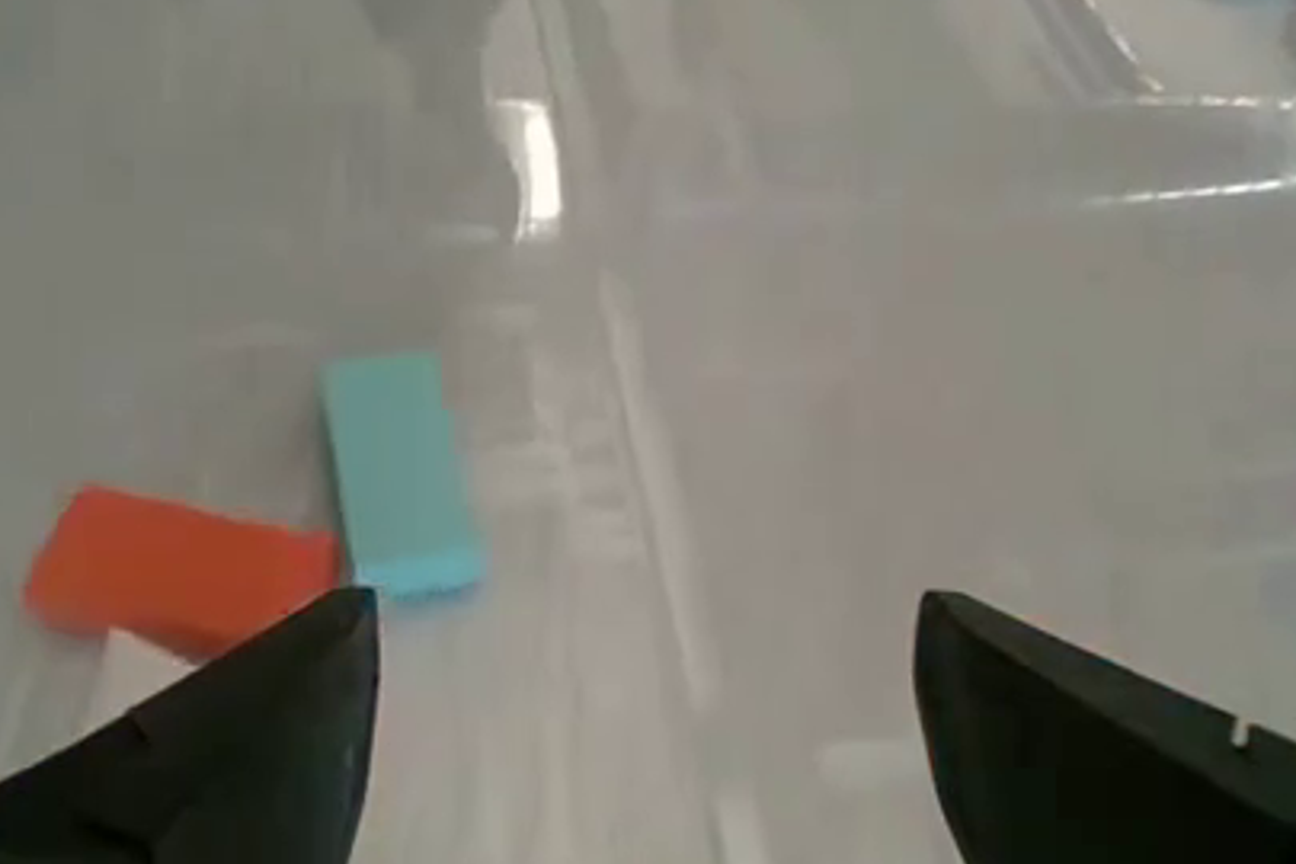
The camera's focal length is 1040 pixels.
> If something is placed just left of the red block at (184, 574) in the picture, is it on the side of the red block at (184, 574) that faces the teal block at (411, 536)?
no
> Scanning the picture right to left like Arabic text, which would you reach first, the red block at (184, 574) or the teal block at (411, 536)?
the teal block
